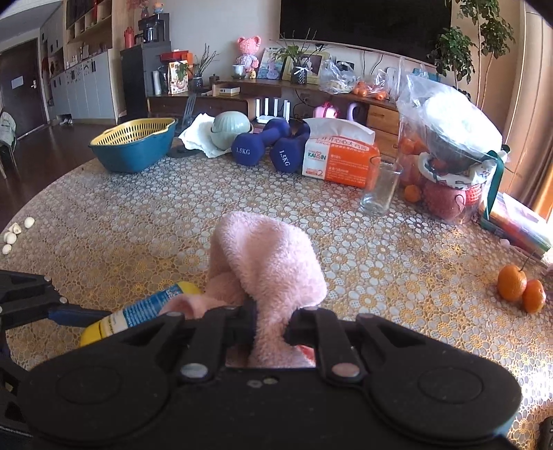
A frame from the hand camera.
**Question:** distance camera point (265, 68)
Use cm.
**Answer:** 169.6 centimeters

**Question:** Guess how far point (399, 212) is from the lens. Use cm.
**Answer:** 38.1 centimeters

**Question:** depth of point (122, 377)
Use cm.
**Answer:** 4.8 centimeters

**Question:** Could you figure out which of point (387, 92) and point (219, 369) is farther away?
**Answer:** point (387, 92)

